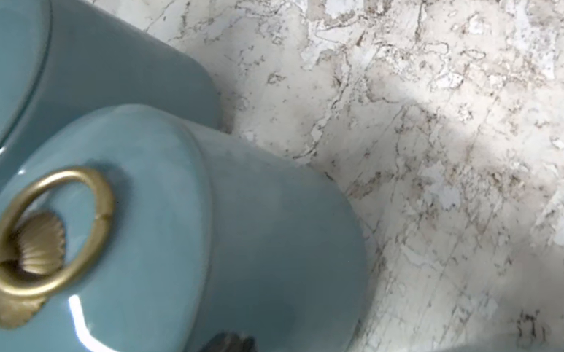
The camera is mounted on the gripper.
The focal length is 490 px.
[request] I want to know how far pixel (327, 252) is from the camera.
A: 6.0 inches
B: 12.7 inches
C: 27.0 inches
D: 57.2 inches
[reply] A
[request] Relative to the camera, is pixel (223, 25) nearer than pixel (236, 213)?
A: Yes
B: No
[reply] B
[request] Is it the case that pixel (522, 29) lies farther from the camera than pixel (141, 15)?
A: Yes
B: No
[reply] B
[request] Depth reading at pixel (95, 326)?
A: 7.4 inches
B: 12.2 inches
C: 4.5 inches
[reply] C
